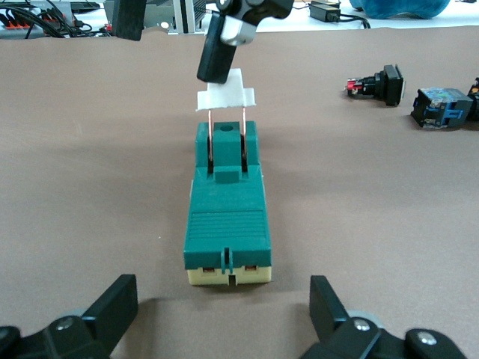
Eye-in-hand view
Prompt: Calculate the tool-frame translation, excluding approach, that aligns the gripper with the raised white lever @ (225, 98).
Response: You'd move 0.1 centimeters to the left and 11.9 centimeters up.

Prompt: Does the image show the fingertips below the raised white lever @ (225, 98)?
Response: Yes.

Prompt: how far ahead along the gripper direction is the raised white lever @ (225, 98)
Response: 5.5 centimeters in the pointing direction.

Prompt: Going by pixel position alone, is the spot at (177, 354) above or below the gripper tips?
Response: In the picture, the spot at (177, 354) is below the gripper tips.

